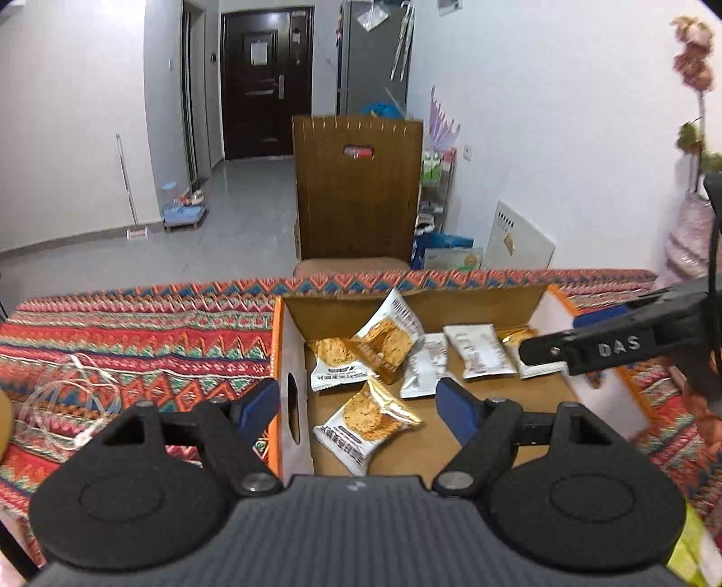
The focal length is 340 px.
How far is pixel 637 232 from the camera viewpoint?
26.16 inches

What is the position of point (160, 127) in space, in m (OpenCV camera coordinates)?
(-1.576, -1.382, 2.085)

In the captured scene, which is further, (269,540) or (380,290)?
(380,290)

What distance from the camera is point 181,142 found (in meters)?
2.59

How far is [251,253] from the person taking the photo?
2083 mm

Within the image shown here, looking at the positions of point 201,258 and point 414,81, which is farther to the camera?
point 414,81

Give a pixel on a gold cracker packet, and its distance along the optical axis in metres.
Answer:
[365,427], 0.275 metres

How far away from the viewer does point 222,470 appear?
0.06m

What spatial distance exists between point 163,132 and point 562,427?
2982 millimetres

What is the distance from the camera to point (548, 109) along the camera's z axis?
0.94m

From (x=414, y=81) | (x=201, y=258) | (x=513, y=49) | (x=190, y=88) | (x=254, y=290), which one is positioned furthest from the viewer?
(x=190, y=88)

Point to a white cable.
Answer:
[67,398]

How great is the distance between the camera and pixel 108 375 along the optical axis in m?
0.30

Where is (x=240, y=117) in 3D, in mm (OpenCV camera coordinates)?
(-1554, -2414, 3775)

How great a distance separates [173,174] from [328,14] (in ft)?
9.45

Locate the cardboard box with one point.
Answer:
(451,302)

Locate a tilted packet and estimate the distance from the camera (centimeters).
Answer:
[387, 337], 32.6 centimeters

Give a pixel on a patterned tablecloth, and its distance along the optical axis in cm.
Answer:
(135, 342), 35.6 cm

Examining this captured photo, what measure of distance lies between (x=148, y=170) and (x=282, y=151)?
244.7 centimetres

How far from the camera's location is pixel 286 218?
2.53 metres

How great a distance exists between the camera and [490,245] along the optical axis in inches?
58.12

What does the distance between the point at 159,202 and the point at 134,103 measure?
2.706ft
